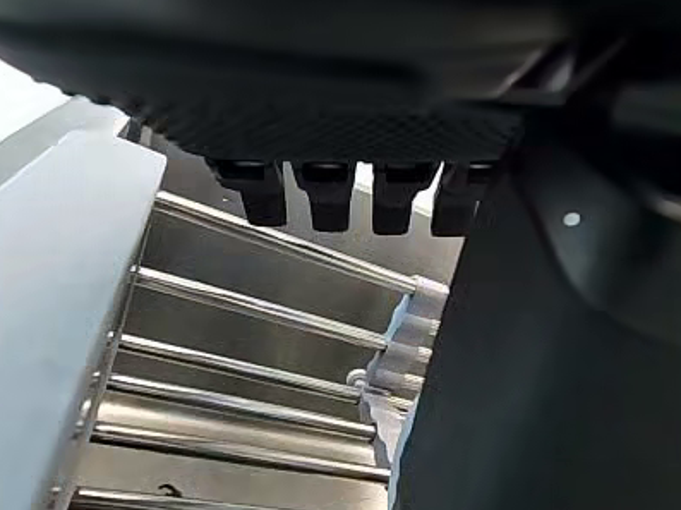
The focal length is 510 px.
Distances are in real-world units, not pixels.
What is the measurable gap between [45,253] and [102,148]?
71 mm

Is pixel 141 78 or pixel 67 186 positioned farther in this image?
pixel 67 186

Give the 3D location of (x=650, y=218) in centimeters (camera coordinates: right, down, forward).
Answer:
(2.5, -0.3, 4.1)

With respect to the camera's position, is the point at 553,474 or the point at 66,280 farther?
the point at 66,280

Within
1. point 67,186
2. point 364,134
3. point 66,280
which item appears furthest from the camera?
point 67,186

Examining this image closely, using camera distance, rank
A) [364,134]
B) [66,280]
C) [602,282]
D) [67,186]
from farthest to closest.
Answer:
1. [67,186]
2. [66,280]
3. [364,134]
4. [602,282]

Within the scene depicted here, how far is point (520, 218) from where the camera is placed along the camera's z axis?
50 mm

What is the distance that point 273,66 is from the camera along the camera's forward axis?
54mm

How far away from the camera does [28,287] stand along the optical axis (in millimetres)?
87

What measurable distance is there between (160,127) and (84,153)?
8.9cm

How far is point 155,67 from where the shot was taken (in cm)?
5.6

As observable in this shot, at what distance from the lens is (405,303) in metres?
0.246

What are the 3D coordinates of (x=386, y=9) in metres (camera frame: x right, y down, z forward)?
(0.004, -0.021, 0.047)

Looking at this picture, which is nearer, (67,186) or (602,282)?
(602,282)

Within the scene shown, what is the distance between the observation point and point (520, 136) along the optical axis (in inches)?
2.11

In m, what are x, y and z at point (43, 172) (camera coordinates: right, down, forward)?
(-0.071, -0.019, 0.128)

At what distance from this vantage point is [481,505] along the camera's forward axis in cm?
5.2

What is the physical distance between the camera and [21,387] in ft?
0.220

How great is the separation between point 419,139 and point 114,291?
0.063 meters

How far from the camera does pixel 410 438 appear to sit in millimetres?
70

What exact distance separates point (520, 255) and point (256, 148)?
0.045m

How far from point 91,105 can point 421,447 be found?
0.834 feet
